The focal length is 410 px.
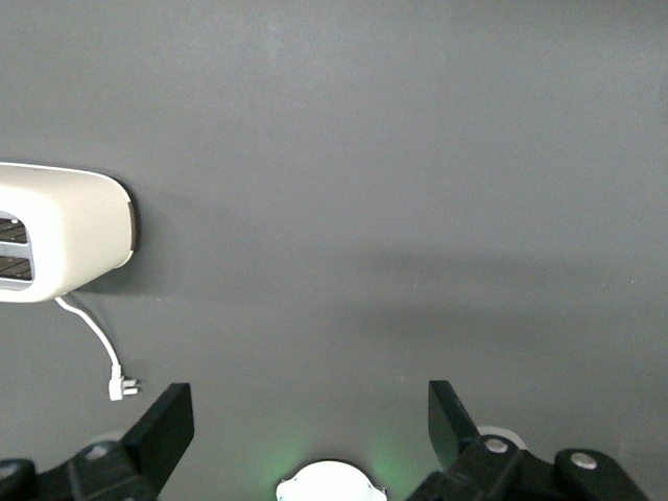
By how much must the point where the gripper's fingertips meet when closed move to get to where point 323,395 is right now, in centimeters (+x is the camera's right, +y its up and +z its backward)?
(-1.2, -15.9, -47.4)

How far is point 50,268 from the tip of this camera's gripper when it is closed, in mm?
393

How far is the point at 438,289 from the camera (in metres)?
0.578

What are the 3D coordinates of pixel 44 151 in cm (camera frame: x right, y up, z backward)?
(-40.3, 14.2, -55.1)

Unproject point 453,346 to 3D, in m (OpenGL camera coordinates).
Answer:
(0.173, -0.136, -0.602)

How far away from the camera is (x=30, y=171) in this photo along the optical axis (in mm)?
503

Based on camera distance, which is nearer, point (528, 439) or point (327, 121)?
point (327, 121)

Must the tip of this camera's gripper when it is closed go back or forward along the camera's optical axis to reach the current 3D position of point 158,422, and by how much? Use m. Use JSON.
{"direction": "back", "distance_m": 0.041}

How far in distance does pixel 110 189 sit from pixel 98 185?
0.62 inches

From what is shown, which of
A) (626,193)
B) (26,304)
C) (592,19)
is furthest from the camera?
(26,304)

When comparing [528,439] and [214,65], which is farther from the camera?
[528,439]

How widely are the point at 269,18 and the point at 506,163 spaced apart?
1.146 feet

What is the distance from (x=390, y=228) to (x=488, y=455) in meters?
0.465

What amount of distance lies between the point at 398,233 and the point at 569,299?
264 millimetres

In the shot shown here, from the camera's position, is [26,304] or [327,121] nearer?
[327,121]

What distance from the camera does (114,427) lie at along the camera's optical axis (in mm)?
679

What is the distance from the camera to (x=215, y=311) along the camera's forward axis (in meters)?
0.607

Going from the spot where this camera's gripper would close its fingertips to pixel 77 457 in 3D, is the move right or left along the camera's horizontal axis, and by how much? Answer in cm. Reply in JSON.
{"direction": "left", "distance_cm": 5.8}

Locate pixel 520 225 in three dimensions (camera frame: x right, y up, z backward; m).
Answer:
(0.248, 0.039, -0.547)

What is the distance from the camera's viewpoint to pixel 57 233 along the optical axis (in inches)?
16.44

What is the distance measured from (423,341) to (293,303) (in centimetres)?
20.1

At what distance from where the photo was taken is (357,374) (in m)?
0.625

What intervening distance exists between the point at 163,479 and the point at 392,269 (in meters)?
0.470

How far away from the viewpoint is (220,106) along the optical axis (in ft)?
1.717

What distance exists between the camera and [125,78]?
519 mm

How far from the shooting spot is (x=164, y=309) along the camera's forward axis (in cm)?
61.0

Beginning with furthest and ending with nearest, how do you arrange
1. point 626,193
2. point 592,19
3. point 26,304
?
point 26,304 > point 626,193 > point 592,19
